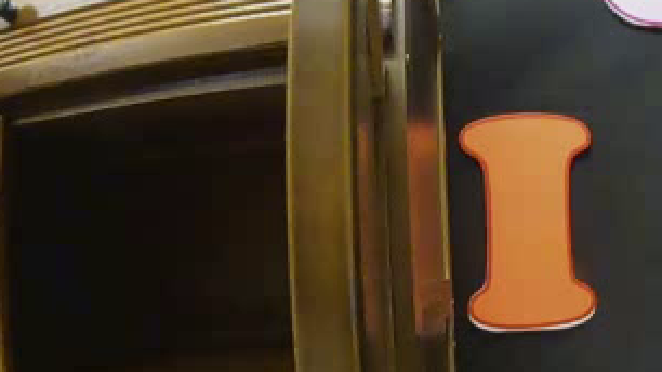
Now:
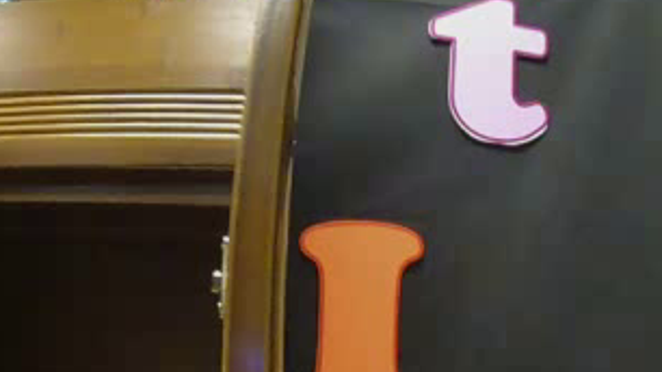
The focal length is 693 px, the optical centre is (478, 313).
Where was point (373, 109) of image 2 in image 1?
[520, 2]
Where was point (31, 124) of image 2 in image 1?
[143, 24]
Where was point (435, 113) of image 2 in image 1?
[586, 2]
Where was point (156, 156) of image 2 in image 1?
[276, 34]
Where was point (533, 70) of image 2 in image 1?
out of view
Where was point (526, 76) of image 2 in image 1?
out of view
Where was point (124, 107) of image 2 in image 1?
out of view
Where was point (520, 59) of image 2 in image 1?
out of view
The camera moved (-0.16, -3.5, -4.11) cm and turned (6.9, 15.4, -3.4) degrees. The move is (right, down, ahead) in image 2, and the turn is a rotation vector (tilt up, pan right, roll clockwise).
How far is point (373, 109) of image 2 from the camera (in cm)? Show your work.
In image 1: (520, 2)
Lens distortion: too large to triangulate
Depth by eye ≈ 79.6 cm
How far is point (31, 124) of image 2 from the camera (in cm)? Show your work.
In image 1: (143, 24)
Lens distortion: too large to triangulate
Depth by eye ≈ 31.0 cm
